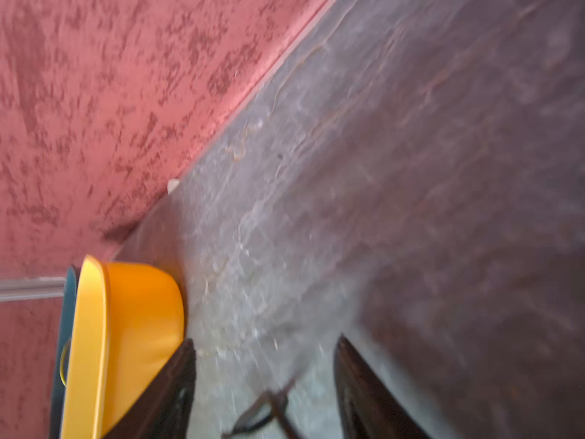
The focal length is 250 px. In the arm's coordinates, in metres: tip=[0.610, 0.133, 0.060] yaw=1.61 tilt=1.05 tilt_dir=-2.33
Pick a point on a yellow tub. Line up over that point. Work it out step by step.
Yellow tub: pixel (130, 313)
Where the gripper would land: (322, 335)
Offset right in the image ≈ -0.134 m
Offset up in the image ≈ -0.001 m
Image right, in the arm's axes = (cos(yaw), sin(yaw)) = (cos(1.61), sin(1.61)) = (-0.039, 0.999)
Image up, in the arm's axes = (-sin(yaw), cos(yaw)) = (-0.999, -0.039)
Move = offset right × image right + offset up × image up = -0.134 × (-0.039, 0.999) + (-0.001) × (-0.999, -0.039) = (0.006, -0.134) m
New position = tip + move = (0.610, 0.133) + (0.006, -0.134) = (0.616, -0.001) m
Length of the move = √(0.006² + (-0.134)²) = 0.134 m
Lined up before moving (within 0.02 m)? 0.134 ≥ 0.02, so no
